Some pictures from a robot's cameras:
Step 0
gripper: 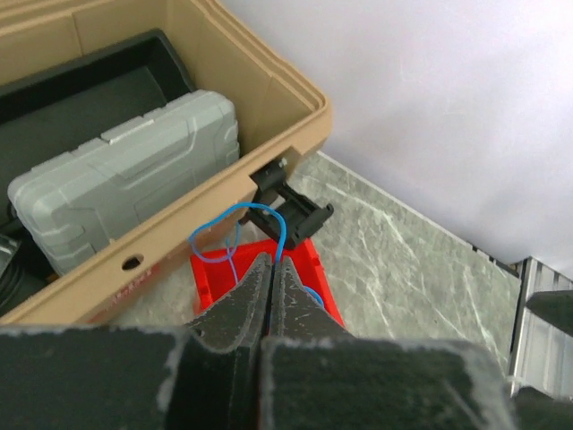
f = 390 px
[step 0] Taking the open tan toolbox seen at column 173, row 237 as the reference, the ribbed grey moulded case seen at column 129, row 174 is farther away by 4.7 centimetres.
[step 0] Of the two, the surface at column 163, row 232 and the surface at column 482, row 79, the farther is the surface at column 482, row 79.
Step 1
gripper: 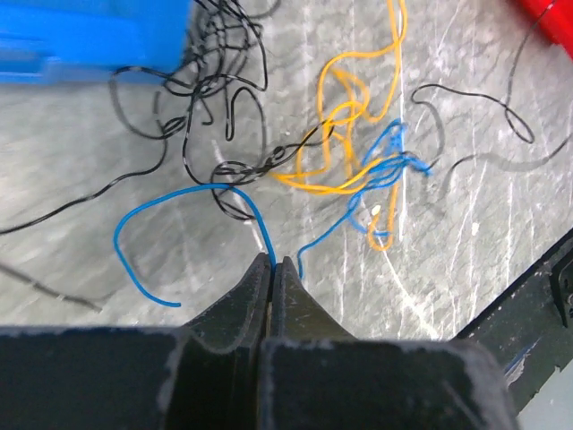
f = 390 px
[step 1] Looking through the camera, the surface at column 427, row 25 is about 26.7 centimetres away.
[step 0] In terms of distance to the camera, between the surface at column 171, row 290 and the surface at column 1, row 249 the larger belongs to the surface at column 171, row 290.
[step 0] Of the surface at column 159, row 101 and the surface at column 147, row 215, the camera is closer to the surface at column 147, row 215.
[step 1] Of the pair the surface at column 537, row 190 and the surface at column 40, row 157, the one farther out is the surface at column 537, row 190.
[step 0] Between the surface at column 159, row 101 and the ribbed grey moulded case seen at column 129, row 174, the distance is 17.2 centimetres.
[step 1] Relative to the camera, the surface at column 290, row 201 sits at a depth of 22.9 centimetres.
